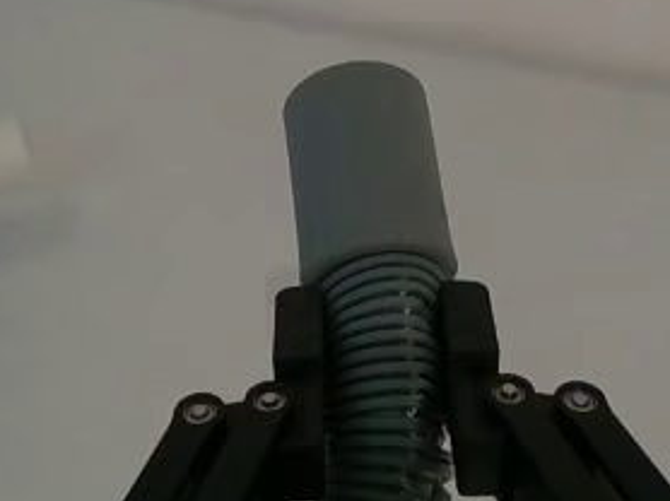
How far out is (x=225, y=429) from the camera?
0.149 meters

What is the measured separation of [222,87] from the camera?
344 millimetres

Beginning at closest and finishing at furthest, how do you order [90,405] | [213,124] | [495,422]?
[495,422], [90,405], [213,124]

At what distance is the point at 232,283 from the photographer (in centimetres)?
29.1

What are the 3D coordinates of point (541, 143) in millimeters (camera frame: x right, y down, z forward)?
(70, -37, 321)

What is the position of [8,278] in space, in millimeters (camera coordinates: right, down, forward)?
(-102, 8, 296)

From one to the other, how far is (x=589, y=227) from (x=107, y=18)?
8.00 inches

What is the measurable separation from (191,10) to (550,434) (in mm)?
273

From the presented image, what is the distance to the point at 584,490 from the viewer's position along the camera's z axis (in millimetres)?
136

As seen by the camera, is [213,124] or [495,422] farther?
[213,124]

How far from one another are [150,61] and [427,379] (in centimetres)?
23.2

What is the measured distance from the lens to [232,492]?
13.9 centimetres

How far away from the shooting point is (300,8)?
0.397 metres

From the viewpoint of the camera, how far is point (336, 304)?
165 mm

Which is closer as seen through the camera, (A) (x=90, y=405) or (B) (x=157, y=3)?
(A) (x=90, y=405)

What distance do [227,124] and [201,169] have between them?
2.3 centimetres

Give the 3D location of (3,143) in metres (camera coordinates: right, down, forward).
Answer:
(-0.094, -0.031, 0.268)

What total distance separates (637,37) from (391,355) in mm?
253

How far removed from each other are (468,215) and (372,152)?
13.8cm

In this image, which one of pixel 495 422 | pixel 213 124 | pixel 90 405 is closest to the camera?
pixel 495 422

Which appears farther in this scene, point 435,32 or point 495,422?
point 435,32

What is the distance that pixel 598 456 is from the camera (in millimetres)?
143

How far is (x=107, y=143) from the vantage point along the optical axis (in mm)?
329
